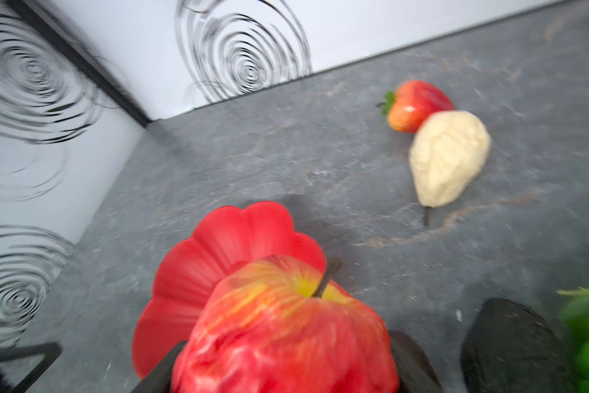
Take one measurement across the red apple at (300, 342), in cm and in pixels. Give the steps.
True size ≈ 5.5 cm
Endpoints: (188, 342), (389, 342)
Size in pixels = 389 − 188 = 201 px
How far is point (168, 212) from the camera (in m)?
0.484
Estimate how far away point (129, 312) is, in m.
0.399
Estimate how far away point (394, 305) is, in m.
0.238
